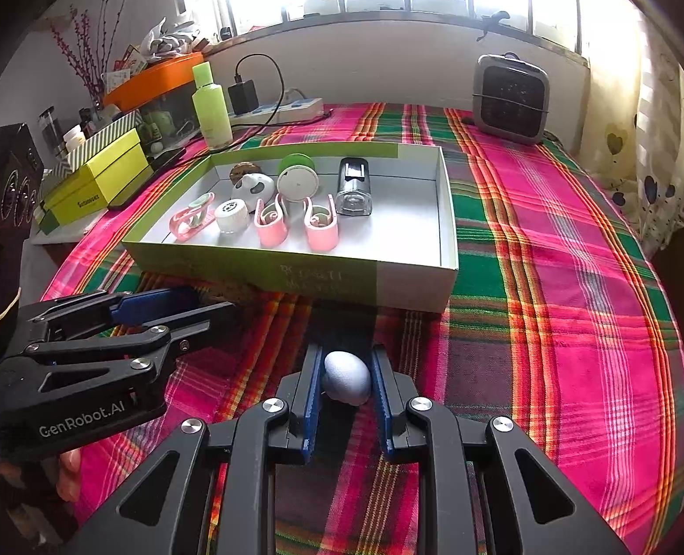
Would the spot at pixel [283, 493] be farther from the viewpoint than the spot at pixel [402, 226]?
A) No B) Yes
A
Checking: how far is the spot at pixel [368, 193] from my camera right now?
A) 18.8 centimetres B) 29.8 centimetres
A
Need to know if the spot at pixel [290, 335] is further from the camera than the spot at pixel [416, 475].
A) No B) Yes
B
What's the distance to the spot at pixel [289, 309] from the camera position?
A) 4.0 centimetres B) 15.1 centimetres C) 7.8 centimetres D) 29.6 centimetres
B
